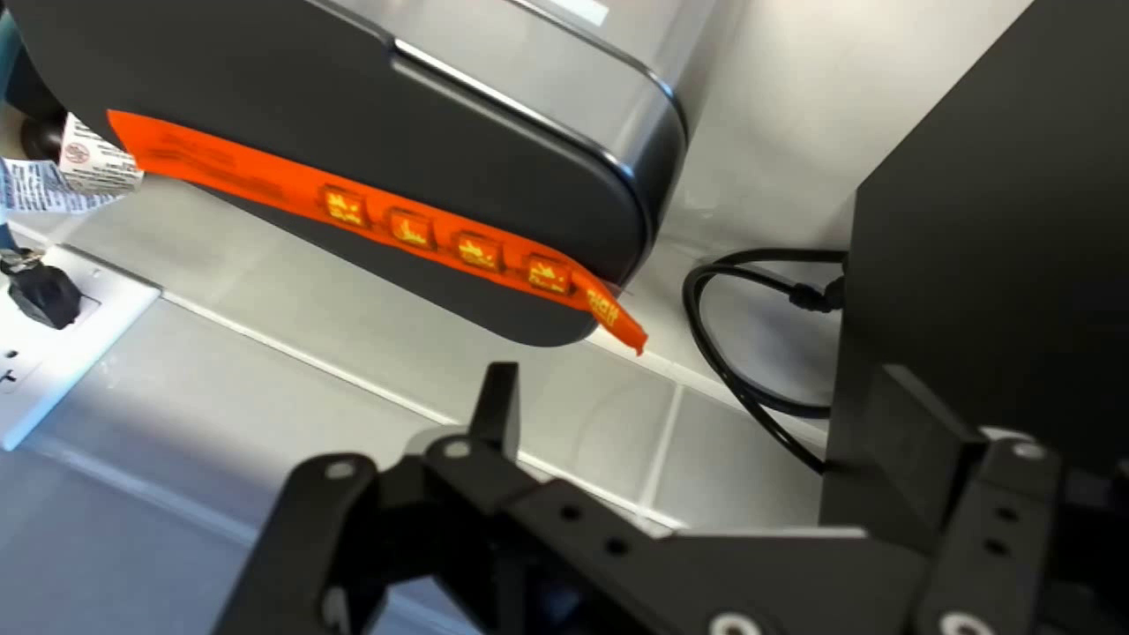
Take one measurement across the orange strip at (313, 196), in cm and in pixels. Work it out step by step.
Actual size ≈ 20.8 cm
Edge pixels: (109, 121), (628, 313)
Apparent size = √((628 − 109)² + (313 − 121)²) = 553 px
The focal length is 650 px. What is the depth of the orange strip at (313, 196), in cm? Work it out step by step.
Distance = focal length × actual size ÷ apparent size = 650 × 20.8 ÷ 553 = 24.4 cm
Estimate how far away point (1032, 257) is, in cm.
23.7
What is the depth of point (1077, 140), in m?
0.24
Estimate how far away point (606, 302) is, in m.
0.23
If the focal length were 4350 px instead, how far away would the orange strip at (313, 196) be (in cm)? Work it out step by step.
Distance = focal length × actual size ÷ apparent size = 4350 × 20.8 ÷ 553 = 163.6 cm
